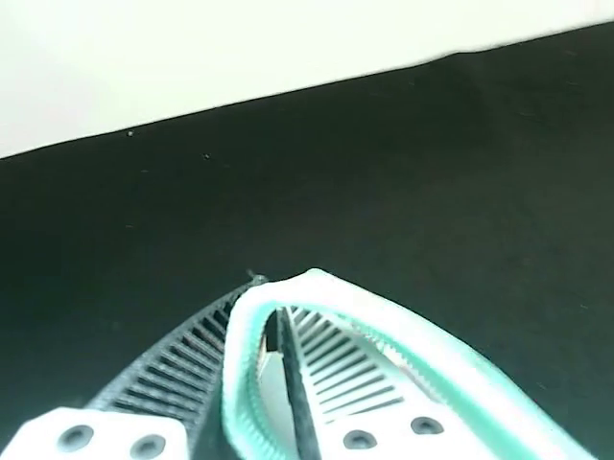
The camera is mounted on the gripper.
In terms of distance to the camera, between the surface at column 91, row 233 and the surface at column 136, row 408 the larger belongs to the surface at column 91, row 233.
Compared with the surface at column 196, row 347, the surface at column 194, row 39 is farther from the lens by 20.4 cm.
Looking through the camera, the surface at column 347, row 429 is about 7.5 cm away.
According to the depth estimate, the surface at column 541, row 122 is 28.1 cm from the camera.
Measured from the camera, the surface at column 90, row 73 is 30.1 cm away.
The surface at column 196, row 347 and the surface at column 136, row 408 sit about 2.0 cm from each other.
